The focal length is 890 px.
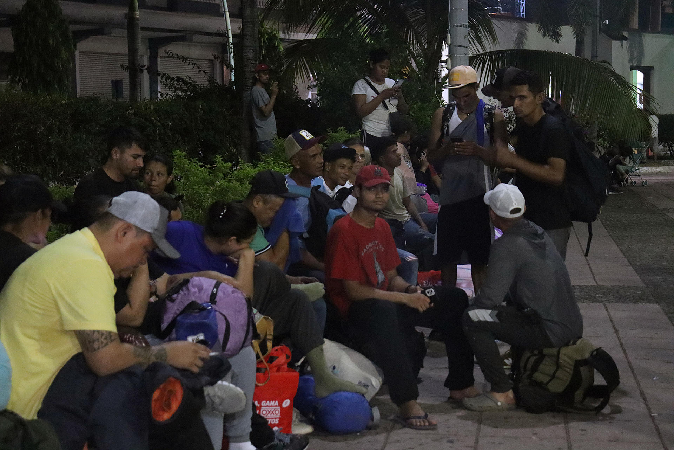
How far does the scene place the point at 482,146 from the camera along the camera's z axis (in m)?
6.64

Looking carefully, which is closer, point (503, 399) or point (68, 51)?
point (503, 399)

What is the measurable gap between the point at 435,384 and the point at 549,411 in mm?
879

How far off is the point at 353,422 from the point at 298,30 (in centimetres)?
1299

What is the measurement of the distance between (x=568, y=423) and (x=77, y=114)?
8416 mm

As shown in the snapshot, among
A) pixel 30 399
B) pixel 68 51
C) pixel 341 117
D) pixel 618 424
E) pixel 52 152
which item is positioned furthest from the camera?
pixel 68 51

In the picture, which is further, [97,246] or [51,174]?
[51,174]

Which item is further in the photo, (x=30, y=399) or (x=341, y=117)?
(x=341, y=117)

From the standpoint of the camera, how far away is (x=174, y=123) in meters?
12.7

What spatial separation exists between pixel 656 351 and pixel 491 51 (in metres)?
11.5

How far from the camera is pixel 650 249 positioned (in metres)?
11.7

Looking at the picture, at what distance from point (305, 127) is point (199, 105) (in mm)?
2330

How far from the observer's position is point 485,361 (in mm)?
5406

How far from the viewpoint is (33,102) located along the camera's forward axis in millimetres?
11117

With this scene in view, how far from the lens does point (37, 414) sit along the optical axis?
341 cm

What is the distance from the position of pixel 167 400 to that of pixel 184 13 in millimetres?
27033

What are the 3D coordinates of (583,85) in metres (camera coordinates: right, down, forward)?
(4.46, -2.51, 16.02)

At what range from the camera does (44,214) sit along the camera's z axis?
168 inches

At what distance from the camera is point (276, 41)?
2625 centimetres

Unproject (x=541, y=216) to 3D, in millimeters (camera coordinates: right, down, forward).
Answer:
(1396, -59, 6043)

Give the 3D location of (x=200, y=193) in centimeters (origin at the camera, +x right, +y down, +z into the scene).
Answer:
(-116, -26, 751)

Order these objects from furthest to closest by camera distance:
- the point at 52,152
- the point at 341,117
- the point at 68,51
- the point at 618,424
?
1. the point at 68,51
2. the point at 341,117
3. the point at 52,152
4. the point at 618,424

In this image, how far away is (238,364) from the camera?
4387mm
